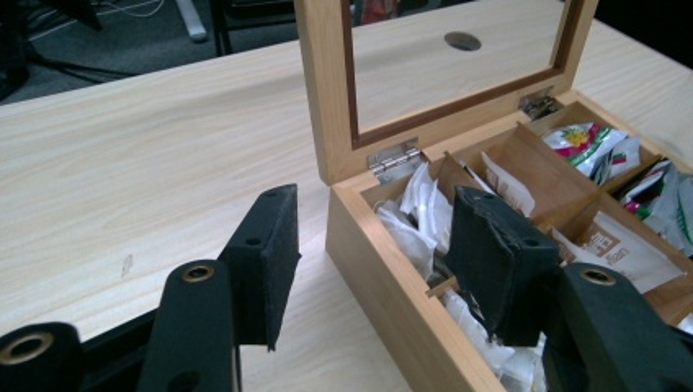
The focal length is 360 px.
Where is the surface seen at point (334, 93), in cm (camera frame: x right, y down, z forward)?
(-0.6, -5.2, 17.9)

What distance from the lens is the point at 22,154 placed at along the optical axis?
0.963 ft

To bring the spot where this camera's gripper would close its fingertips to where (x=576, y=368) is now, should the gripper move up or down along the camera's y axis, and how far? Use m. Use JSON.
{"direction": "down", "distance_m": 0.024}

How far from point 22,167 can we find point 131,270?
14.5cm

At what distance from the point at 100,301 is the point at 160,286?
0.036 meters

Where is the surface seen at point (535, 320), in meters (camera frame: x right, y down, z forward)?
(0.040, 0.026, 0.074)

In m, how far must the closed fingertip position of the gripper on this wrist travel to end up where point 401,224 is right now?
0.081

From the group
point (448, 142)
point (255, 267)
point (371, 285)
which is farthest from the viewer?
point (448, 142)

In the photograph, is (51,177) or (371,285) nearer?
(371,285)

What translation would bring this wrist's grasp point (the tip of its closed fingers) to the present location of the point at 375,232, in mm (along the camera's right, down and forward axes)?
(5, 12, 74)

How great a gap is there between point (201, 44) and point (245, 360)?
5.281 ft

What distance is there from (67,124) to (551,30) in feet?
1.348

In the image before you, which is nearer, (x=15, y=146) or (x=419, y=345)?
(x=419, y=345)

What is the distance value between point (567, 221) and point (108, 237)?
1.021 ft

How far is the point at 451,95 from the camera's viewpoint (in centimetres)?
23.8

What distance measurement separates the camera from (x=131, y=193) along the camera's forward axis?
279 mm

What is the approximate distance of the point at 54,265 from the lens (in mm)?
238

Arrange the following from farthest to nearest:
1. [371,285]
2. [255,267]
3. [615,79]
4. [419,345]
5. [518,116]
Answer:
1. [615,79]
2. [518,116]
3. [371,285]
4. [419,345]
5. [255,267]

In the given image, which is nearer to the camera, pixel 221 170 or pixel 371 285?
pixel 371 285

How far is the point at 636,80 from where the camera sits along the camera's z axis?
1.448 feet

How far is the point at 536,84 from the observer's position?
26.4cm

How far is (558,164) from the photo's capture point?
23.7cm

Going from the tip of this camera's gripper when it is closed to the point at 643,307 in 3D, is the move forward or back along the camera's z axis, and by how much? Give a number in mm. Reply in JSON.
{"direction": "back", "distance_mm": 56}

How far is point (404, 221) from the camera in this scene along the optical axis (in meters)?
0.196

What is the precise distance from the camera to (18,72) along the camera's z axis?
49.66 inches

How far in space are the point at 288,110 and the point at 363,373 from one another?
249mm

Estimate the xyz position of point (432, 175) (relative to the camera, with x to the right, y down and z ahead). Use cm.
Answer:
(5.5, -1.3, 22.9)
